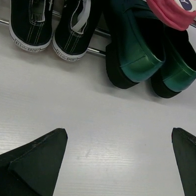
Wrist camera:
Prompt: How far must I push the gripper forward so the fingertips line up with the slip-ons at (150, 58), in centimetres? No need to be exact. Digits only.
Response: 20

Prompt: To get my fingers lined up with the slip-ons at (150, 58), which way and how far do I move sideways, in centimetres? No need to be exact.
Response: right by 5

